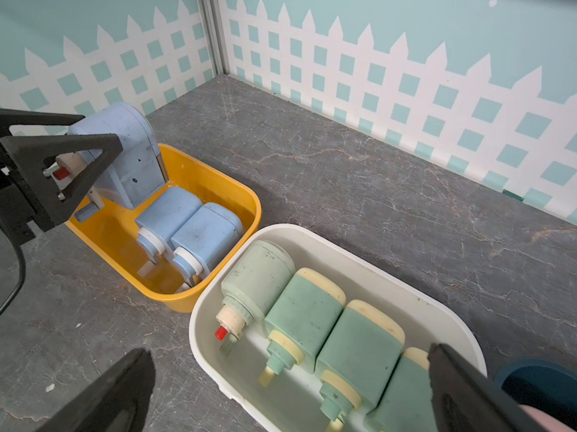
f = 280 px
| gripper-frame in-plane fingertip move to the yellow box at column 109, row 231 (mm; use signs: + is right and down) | [-260, 117] |
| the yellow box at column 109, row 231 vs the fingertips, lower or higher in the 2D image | higher |
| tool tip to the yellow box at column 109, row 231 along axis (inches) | 11.1 |
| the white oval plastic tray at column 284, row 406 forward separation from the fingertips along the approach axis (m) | 0.100 |
